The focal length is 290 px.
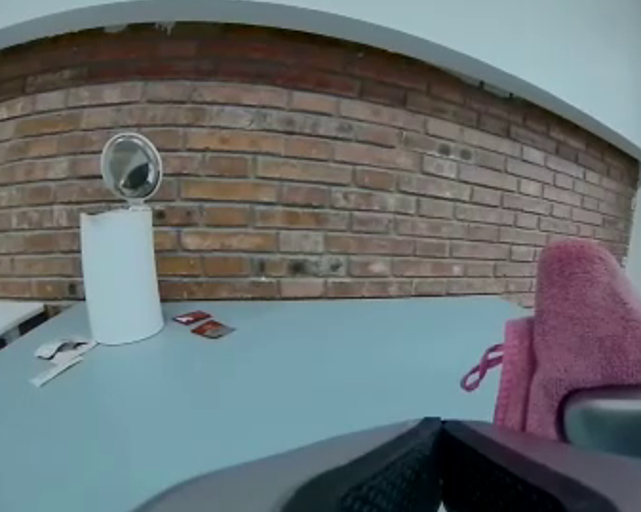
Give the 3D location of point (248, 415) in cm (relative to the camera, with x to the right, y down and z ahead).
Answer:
(-9.3, 17.7, 32.2)

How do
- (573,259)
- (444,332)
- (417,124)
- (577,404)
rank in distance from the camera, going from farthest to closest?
(417,124) → (444,332) → (573,259) → (577,404)

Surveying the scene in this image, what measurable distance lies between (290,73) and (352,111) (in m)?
0.182

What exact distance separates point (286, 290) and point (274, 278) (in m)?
0.040

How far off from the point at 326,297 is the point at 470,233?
46.1 cm

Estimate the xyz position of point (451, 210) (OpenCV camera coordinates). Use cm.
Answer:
(36.4, -13.8, 76.2)

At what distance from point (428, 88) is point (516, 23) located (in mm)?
334

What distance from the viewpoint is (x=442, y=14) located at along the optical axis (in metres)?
0.564

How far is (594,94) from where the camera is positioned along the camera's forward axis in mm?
617

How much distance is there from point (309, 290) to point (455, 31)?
0.753 metres

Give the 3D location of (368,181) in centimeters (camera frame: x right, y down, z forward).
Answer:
(11.5, -19.2, 73.9)

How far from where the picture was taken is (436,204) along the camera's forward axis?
2.483 feet

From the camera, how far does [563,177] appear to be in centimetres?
77.8

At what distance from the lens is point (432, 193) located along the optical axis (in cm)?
75.3

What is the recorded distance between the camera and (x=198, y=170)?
0.709 meters

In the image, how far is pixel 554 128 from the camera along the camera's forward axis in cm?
75.4

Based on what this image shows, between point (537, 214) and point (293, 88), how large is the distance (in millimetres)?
845

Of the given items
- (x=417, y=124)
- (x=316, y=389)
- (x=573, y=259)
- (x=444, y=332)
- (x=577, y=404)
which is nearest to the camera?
(x=577, y=404)

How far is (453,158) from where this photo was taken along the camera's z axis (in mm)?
746

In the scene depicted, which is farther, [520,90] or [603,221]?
[603,221]

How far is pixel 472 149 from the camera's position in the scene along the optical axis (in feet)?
2.445

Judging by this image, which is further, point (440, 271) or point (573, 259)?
point (440, 271)

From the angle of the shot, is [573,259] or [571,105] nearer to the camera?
[573,259]
